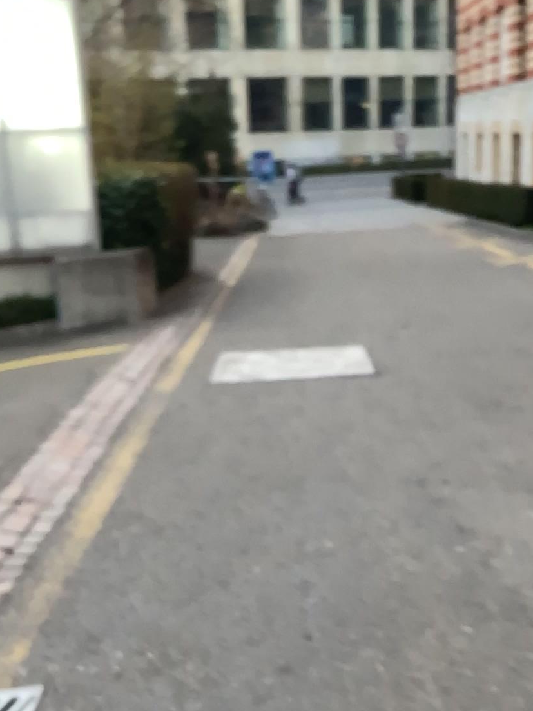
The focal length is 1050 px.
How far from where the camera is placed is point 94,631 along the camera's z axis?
3220 mm

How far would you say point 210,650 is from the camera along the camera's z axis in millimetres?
3036

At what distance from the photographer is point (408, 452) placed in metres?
4.90

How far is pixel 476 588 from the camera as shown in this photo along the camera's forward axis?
3333 millimetres

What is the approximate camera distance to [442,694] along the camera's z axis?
2.69 metres

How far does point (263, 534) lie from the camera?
3.98 m

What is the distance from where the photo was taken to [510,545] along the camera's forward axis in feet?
12.1

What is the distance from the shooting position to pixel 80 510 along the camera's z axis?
4.37 m

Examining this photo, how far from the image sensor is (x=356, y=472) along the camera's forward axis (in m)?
4.67
